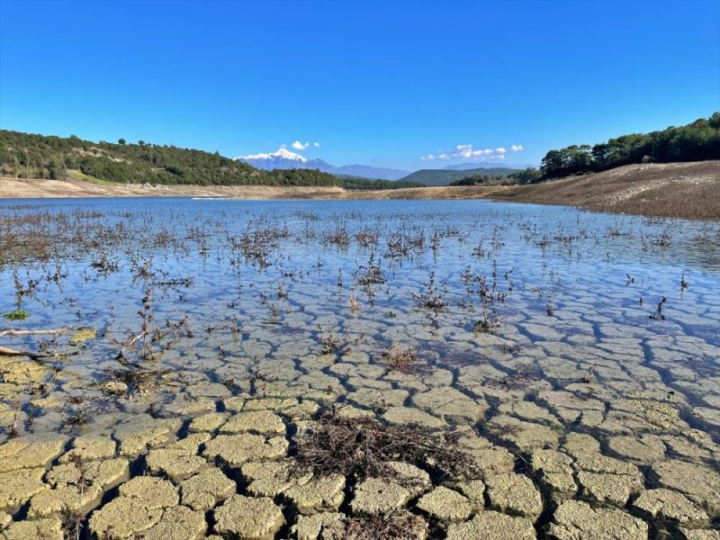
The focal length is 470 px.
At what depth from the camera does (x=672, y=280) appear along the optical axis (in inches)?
498

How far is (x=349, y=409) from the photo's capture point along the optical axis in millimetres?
5793

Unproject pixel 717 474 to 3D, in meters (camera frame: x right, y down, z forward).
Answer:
(3.33, 1.91, 4.39)

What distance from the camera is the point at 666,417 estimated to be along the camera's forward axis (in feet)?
18.1

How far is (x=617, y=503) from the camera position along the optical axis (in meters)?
4.07

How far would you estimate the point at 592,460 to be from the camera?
15.4 feet

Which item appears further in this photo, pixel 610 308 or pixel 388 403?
pixel 610 308

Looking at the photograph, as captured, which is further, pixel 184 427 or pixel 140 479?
pixel 184 427

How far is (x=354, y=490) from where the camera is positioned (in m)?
4.27

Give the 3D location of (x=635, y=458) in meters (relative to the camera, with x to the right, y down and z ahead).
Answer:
(2.77, 1.89, 4.74)

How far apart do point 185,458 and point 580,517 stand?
373 cm

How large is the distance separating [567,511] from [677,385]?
3.48 m

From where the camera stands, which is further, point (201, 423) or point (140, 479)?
point (201, 423)

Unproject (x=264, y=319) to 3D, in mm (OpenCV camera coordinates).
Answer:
(-1969, 1007, 9688)

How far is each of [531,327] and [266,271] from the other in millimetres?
8745

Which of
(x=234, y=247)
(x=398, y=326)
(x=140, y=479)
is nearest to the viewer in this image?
(x=140, y=479)

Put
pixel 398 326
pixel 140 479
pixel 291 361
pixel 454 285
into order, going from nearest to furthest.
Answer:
1. pixel 140 479
2. pixel 291 361
3. pixel 398 326
4. pixel 454 285

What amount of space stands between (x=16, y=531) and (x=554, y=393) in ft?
19.1

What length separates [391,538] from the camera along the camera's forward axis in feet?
11.9

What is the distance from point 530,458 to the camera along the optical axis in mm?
4754

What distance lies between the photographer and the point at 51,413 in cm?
583

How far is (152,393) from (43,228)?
25.9 m

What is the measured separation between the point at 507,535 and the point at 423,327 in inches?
211
